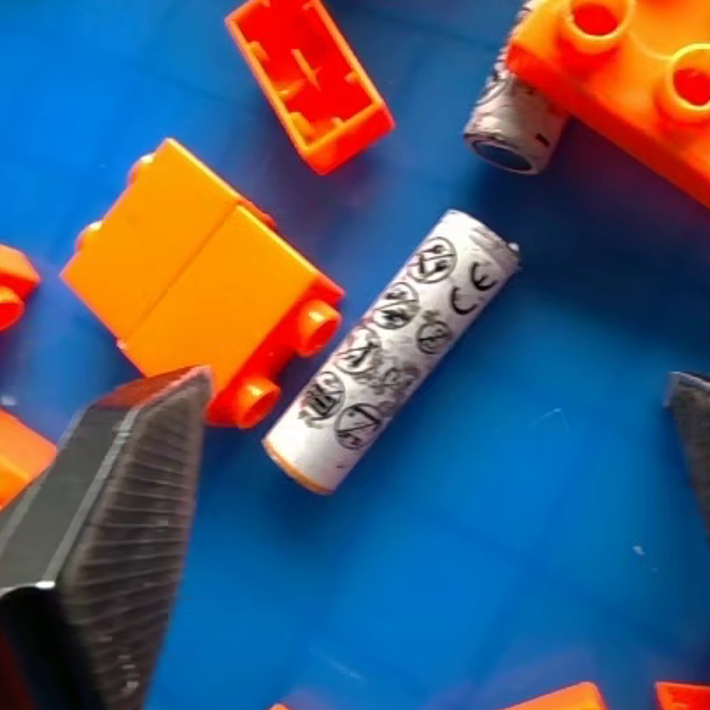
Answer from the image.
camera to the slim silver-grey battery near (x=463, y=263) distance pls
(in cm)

Around 9.9 centimeters

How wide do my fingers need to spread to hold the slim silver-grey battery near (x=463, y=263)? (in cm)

Around 1.3 centimeters

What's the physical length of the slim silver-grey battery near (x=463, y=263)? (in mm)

Around 46 millimeters

